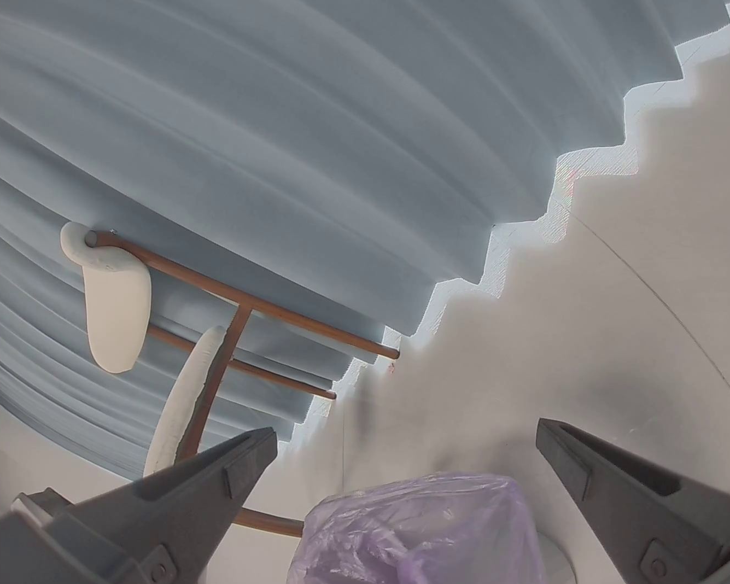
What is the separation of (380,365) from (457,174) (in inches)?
20.53

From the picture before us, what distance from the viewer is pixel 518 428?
346 millimetres

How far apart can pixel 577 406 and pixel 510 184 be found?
35.3 centimetres

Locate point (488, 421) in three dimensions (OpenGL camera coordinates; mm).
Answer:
(190, -208, -399)

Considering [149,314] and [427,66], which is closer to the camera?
[427,66]

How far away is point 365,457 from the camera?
2.107ft

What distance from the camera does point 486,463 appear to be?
365mm

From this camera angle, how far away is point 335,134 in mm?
410

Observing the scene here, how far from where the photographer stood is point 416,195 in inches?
18.03

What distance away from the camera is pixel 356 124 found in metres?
0.424

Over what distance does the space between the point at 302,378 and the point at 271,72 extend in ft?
2.530

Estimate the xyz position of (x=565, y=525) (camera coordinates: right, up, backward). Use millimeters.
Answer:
(225, -281, -222)

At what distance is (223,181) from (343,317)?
0.379m

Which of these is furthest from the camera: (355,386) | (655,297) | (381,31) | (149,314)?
(355,386)

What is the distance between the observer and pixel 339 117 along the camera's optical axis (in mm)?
415

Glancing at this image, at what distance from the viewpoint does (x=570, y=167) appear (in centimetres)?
42.9

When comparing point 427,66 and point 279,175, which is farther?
point 279,175

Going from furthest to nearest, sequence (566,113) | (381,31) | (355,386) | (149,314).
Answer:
(355,386) → (149,314) → (566,113) → (381,31)

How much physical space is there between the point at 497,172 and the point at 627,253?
9.23 inches

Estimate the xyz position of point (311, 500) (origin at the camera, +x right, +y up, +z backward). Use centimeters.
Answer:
(-18.7, -64.8, -77.4)

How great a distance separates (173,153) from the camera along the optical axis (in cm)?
43.6

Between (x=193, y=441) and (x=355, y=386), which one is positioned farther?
(x=355, y=386)

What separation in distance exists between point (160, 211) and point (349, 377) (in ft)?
2.170
